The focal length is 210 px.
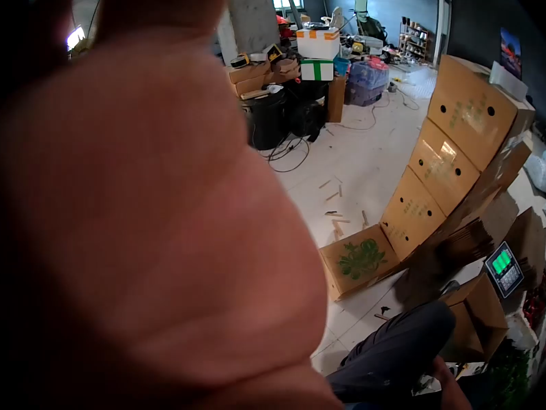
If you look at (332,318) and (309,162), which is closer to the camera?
(332,318)

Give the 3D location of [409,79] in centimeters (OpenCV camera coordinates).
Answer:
(175.0, -162.7, 191.0)

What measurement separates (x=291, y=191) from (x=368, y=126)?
2.917 ft

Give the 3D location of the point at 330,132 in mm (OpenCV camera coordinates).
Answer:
(428, -539, 1453)

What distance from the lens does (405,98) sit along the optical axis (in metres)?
1.624

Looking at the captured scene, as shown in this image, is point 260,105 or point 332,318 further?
point 260,105

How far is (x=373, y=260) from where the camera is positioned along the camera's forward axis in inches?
28.62

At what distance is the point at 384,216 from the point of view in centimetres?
77.0

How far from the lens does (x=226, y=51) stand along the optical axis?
46.16 inches

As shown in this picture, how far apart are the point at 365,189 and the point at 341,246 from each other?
495mm

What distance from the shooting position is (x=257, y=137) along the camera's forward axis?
1.333m

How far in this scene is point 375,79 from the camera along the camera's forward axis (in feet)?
4.488

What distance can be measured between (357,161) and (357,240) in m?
0.674

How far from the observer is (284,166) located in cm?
130.6

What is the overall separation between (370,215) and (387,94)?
4.829ft

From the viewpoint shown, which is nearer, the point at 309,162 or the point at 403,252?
the point at 403,252

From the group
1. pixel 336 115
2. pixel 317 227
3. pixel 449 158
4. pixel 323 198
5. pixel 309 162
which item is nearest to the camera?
pixel 449 158

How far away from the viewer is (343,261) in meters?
0.753

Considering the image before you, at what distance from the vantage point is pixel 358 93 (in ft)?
5.065

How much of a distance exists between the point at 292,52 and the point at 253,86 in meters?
0.364

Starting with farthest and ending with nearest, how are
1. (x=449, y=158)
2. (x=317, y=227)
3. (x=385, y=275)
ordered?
(x=317, y=227), (x=385, y=275), (x=449, y=158)

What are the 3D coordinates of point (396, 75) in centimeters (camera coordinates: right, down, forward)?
(157.9, -166.1, 195.1)

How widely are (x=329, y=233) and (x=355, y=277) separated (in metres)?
0.339
